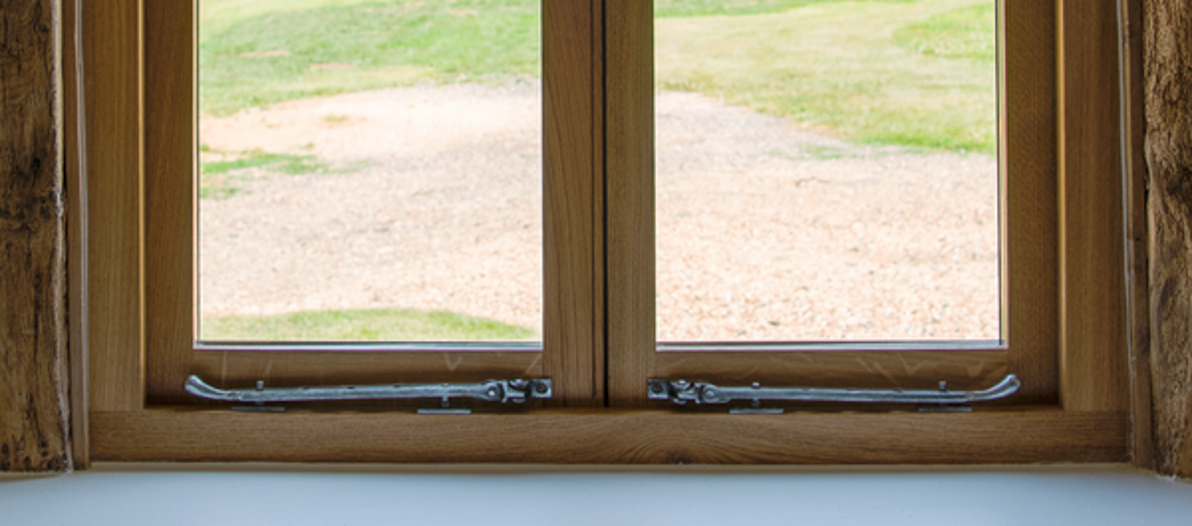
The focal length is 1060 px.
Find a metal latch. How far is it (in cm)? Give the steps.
Location: (843, 395)
Opposite edges: (648, 392), (1014, 392)
Span in the image = 1014 − 648 = 366 px
Actual span ≈ 30.0 cm
Distance = focal length × actual span / span in the image = 1060 × 30.0 / 366 = 86.9 cm
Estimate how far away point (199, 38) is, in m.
0.895
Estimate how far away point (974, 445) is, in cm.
86.4
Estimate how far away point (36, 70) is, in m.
0.842
